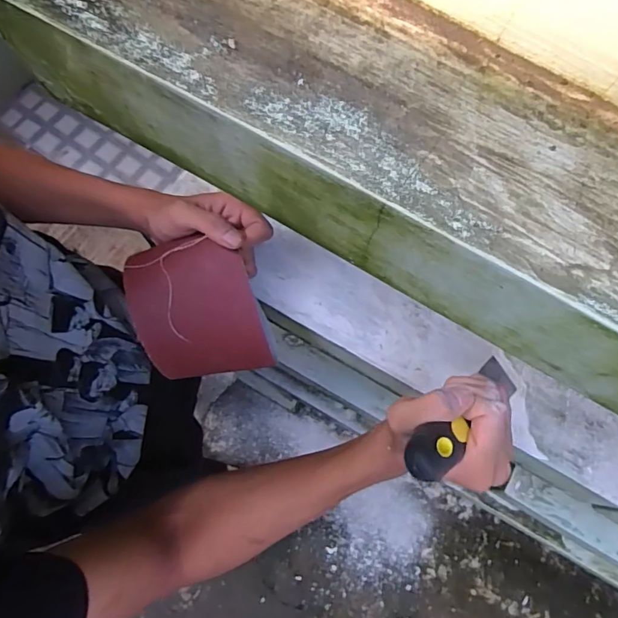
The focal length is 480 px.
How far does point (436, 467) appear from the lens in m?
0.284

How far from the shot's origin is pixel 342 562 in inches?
55.86

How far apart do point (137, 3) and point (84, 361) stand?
1.085 feet

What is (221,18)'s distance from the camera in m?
0.214

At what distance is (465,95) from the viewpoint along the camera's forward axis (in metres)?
0.207

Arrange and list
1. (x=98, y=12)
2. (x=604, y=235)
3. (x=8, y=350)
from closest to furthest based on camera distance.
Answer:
(x=604, y=235)
(x=98, y=12)
(x=8, y=350)

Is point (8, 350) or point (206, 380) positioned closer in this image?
point (8, 350)

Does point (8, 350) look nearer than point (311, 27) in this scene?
No

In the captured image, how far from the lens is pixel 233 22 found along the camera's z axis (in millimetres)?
214

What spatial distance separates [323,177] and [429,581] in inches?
59.62

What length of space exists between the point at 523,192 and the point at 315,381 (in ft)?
1.861

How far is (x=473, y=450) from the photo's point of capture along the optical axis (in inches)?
12.00

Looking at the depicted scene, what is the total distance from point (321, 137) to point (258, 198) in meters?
0.067

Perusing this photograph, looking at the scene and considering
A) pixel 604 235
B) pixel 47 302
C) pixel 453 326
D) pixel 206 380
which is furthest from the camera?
pixel 206 380

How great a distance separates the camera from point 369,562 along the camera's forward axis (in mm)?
1412

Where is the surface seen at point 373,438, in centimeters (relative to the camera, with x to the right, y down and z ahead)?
(5.1, 10.2, 37.4)

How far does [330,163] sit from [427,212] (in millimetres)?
44

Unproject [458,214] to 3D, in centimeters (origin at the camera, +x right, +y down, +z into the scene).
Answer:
(6.0, -3.8, 19.2)

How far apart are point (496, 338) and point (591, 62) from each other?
129mm

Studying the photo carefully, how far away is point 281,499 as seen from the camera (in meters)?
0.399

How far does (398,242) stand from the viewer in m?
0.215

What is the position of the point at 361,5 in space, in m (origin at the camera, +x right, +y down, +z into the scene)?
(0.024, -0.138, 0.219)

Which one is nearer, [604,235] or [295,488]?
[604,235]
